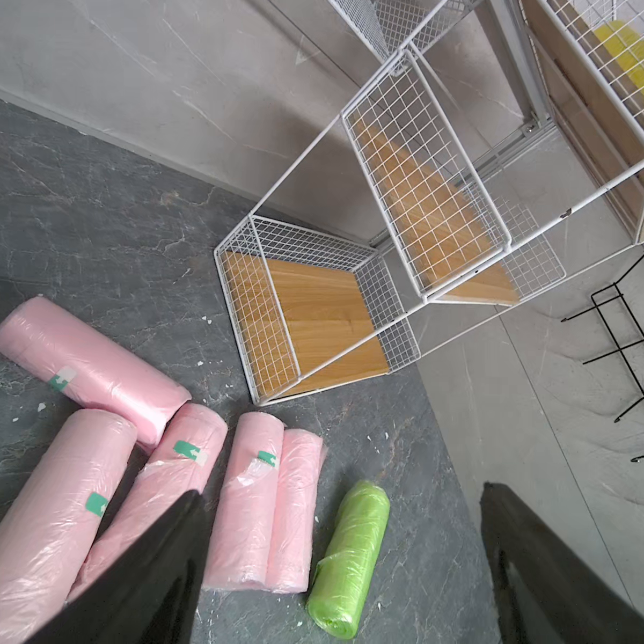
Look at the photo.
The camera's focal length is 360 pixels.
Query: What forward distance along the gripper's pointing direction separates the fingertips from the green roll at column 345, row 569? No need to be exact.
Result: 146 mm
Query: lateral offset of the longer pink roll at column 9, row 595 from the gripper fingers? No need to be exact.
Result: 180 mm left
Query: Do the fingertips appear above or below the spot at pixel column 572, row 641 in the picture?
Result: Above
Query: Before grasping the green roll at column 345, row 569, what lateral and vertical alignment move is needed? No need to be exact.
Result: 1 mm left; 288 mm down
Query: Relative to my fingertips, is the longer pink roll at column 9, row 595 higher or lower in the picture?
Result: Lower
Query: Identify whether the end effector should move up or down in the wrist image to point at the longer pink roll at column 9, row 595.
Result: Down
